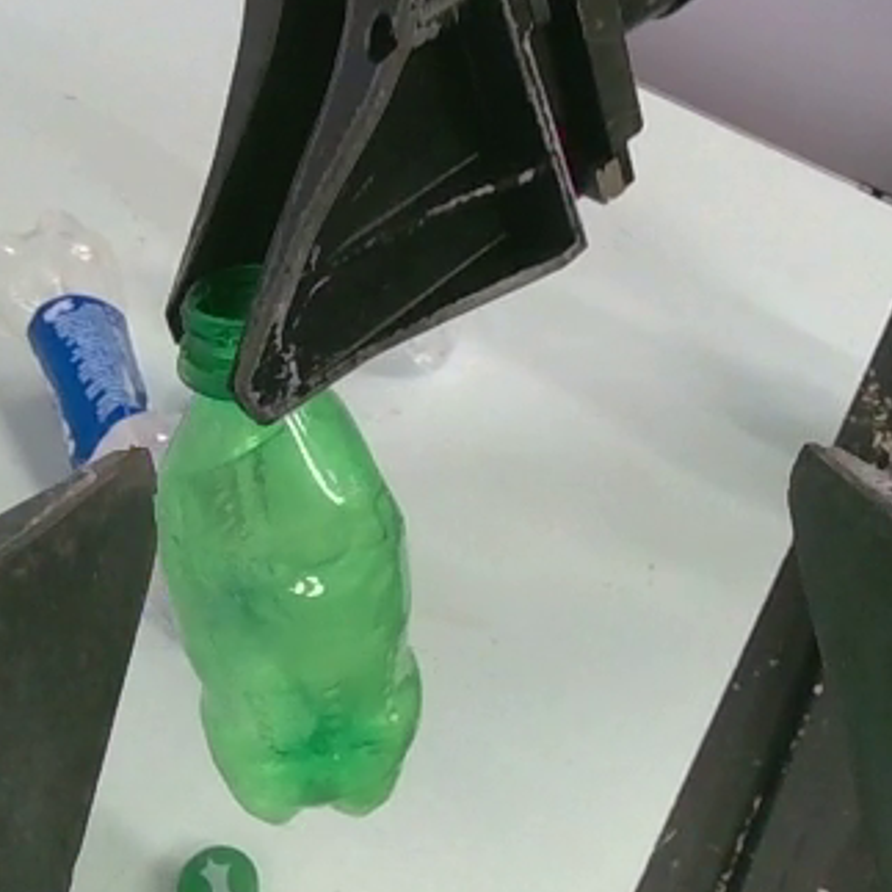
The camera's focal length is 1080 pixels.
1. From the gripper's fingertips, which is farther away: the blue label seen at x=81, y=343 or the green cap seen at x=216, y=882?
A. the blue label
B. the green cap
A
2. Which is it for the blue label seen at x=81, y=343 to reach the green bottle seen at x=277, y=515: farther from the camera, or closer to it?
A. farther
B. closer
B
3. Which way across the photo must the blue label seen at x=81, y=343 be dragged so that it reaches the green bottle seen at x=277, y=515? Pick right or left.
A. right
B. left
A
4. Against the green cap seen at x=216, y=882, is the green bottle seen at x=277, y=515 down or up in the picture?
A. down
B. up
B
